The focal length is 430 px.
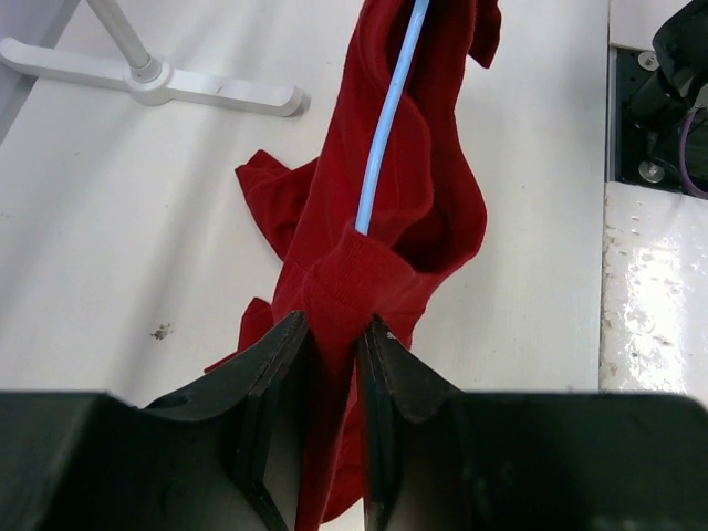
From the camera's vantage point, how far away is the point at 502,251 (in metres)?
0.470

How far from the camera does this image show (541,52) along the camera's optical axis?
1.823 ft

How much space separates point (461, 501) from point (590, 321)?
0.474m

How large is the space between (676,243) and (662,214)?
3.7 centimetres

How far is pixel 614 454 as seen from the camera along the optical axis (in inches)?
1.21

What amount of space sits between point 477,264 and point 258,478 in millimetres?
422

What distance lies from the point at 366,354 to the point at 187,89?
50.4 centimetres

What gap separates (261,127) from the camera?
0.514m

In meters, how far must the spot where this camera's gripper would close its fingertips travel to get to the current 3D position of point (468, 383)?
0.317

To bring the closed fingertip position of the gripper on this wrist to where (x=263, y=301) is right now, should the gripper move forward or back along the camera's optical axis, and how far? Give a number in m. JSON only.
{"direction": "forward", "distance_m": 0.292}

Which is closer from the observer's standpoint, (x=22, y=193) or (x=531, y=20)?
(x=22, y=193)

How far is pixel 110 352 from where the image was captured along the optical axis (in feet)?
1.412

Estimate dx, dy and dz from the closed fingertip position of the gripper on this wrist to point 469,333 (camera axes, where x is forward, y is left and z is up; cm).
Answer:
(29.2, -12.8, -4.6)

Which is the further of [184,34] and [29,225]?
[184,34]

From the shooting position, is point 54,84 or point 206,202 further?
point 54,84

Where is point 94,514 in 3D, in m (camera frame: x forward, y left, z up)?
(0.034, 0.020, -0.019)

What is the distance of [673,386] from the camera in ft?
1.393

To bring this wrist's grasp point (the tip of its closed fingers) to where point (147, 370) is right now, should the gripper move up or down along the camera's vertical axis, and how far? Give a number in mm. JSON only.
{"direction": "down", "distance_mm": 80}

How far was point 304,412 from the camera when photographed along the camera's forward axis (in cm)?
13.6

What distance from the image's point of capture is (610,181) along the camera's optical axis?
0.497 m

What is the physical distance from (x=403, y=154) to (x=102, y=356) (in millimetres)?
401

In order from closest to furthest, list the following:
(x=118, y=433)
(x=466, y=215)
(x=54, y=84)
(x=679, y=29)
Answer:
(x=118, y=433), (x=466, y=215), (x=679, y=29), (x=54, y=84)

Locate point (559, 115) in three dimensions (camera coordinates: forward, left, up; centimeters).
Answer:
(52.6, -25.7, 19.2)

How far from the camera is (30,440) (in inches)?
1.23

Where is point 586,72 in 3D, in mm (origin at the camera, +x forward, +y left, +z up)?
(546, -303, 255)

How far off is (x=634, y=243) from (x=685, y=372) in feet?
0.461

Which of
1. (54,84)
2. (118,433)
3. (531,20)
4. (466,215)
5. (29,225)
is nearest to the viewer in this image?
(118,433)
